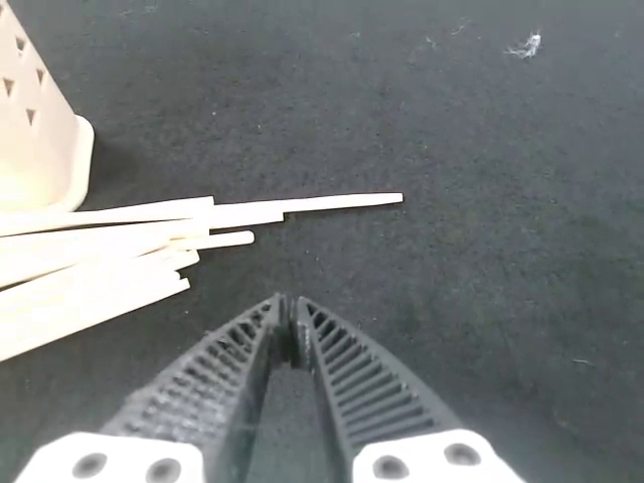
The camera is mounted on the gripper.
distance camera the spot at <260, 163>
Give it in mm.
227 mm
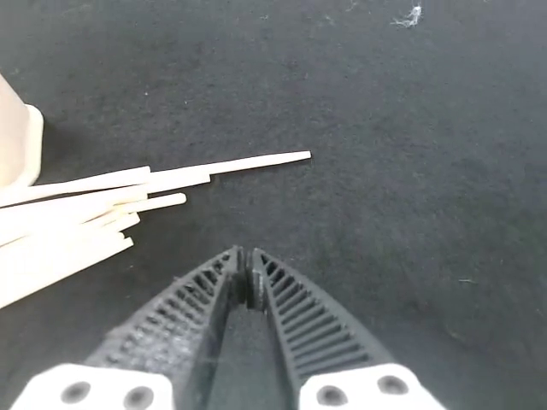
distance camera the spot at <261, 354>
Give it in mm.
169 mm
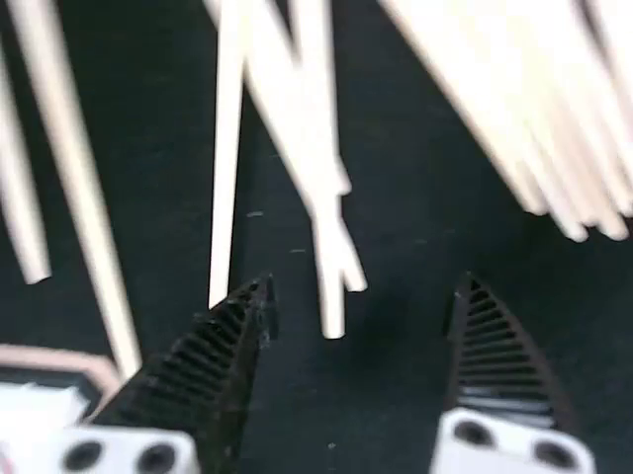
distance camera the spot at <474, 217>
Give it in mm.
142 mm
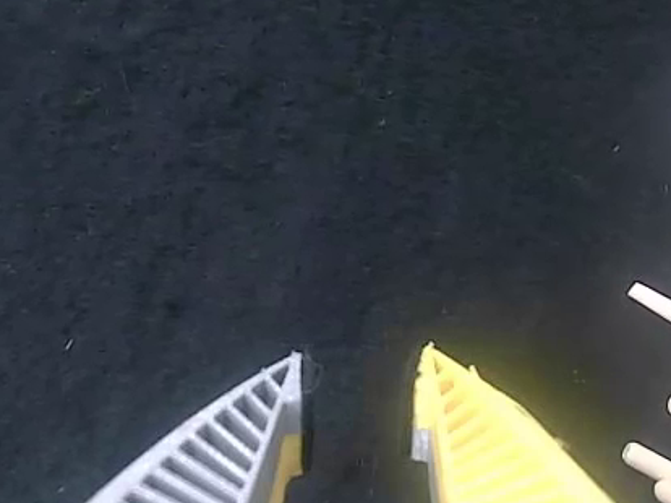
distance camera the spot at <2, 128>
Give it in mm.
219 mm
